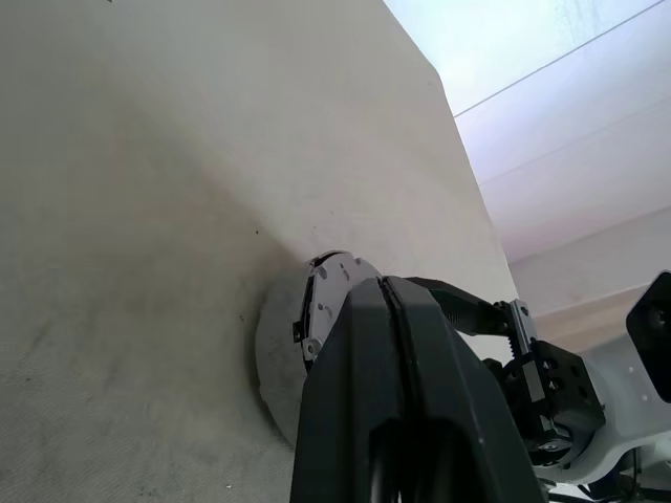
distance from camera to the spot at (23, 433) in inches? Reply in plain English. That's 4.0 inches.
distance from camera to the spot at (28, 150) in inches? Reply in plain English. That's 5.1 inches.
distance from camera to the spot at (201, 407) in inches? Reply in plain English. That's 5.7 inches.
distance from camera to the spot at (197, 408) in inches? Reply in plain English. That's 5.7 inches.
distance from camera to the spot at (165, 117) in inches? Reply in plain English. That's 7.2 inches.
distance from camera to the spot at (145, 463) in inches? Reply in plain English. That's 4.9 inches.
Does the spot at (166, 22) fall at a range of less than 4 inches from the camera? No
